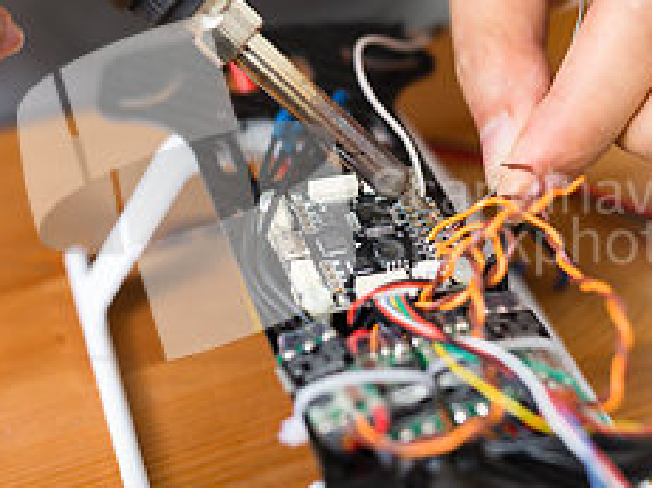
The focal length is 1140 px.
[INFO] camera range to the white wire near (599, 472): 9.9 inches
